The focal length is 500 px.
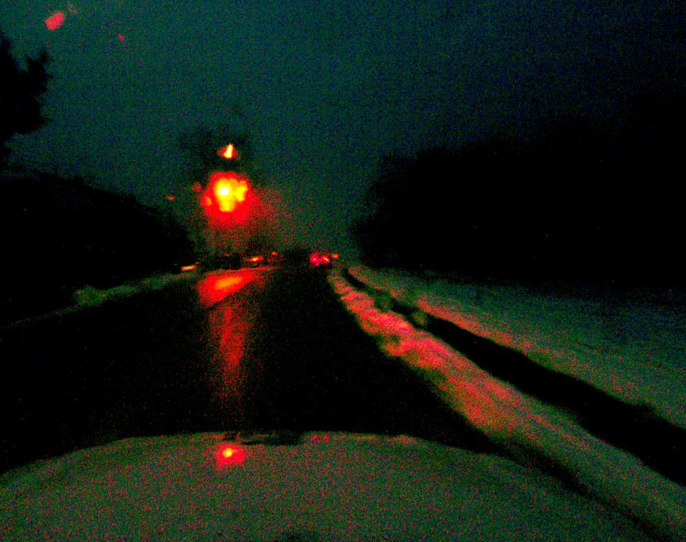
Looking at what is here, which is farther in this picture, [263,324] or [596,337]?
[263,324]

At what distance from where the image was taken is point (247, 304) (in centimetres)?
1315

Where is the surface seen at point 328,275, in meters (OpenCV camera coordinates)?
(-0.84, 0.26, 25.04)

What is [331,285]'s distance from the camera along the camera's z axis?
776 inches

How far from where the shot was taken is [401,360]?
6.80m

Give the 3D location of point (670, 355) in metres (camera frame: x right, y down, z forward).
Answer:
(3.63, 0.93, 6.48)

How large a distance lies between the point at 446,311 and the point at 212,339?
474 centimetres

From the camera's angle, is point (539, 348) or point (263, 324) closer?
point (539, 348)

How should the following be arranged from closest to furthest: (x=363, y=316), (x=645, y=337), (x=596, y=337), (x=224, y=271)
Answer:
1. (x=596, y=337)
2. (x=645, y=337)
3. (x=363, y=316)
4. (x=224, y=271)

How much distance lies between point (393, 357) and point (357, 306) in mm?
4941

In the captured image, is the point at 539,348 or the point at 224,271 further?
the point at 224,271

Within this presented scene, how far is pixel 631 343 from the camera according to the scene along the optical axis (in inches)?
274

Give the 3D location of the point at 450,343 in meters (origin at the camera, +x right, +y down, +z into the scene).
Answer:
(1.41, 0.97, 7.29)

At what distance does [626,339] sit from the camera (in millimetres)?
7377

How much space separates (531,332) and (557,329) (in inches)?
27.8

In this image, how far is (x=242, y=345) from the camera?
25.0 ft

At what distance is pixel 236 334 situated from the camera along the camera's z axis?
8523 mm

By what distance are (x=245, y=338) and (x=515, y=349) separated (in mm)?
3942

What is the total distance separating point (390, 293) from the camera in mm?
15297

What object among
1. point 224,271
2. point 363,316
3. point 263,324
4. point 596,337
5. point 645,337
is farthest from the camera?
point 224,271

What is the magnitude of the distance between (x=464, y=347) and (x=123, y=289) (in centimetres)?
1315

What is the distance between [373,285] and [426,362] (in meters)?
12.5

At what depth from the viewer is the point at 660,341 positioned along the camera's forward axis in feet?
24.9
